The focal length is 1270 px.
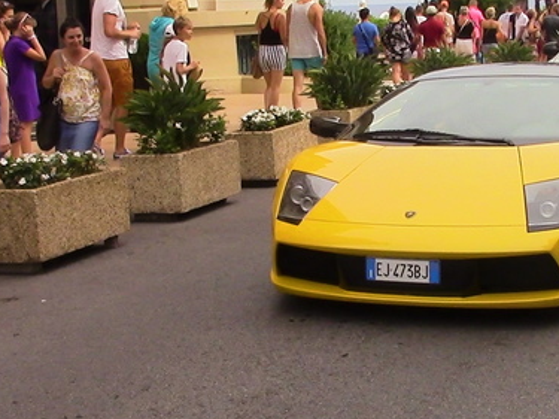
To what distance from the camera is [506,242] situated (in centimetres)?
635

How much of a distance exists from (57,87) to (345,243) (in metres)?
4.71

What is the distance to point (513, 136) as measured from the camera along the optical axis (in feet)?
24.4

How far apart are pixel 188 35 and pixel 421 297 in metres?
7.62

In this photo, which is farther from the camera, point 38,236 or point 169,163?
point 169,163

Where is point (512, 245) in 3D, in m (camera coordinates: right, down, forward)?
(1.16, 0.18, 6.33)

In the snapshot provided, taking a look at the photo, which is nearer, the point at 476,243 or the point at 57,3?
the point at 476,243

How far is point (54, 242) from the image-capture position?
28.7 feet

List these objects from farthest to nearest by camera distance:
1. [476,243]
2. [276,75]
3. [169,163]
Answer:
1. [276,75]
2. [169,163]
3. [476,243]

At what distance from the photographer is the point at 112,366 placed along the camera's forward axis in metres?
6.17

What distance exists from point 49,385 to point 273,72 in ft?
34.4

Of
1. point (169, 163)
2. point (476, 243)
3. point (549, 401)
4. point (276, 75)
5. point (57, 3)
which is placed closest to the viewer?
point (549, 401)

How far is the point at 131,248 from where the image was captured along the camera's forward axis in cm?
953

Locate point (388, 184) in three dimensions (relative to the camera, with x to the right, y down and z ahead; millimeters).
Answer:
(593, -138, 6936)

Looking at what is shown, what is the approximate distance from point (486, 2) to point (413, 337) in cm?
6589

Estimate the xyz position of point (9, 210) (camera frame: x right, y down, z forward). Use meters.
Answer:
(-1.82, 0.01, 8.61)

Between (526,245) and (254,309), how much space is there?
1.67 m

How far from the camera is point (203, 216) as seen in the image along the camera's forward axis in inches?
429

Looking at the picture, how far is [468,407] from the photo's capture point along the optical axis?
209 inches

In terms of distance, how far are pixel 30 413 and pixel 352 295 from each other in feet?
6.15

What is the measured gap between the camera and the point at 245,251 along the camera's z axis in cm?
911

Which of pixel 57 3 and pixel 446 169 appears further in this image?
pixel 57 3

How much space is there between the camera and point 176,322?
23.0 ft
